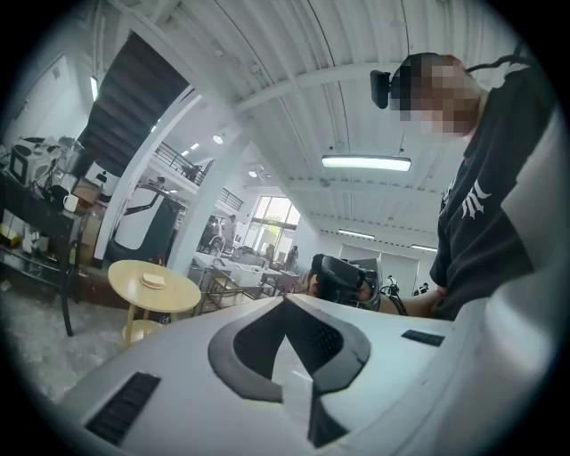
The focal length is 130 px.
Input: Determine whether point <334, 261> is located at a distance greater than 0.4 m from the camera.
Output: no
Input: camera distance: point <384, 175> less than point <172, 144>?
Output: yes
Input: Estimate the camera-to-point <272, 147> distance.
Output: about 2.13 m
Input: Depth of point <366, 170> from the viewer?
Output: about 1.91 m
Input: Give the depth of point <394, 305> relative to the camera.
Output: about 0.20 m
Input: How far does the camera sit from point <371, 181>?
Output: about 2.08 m
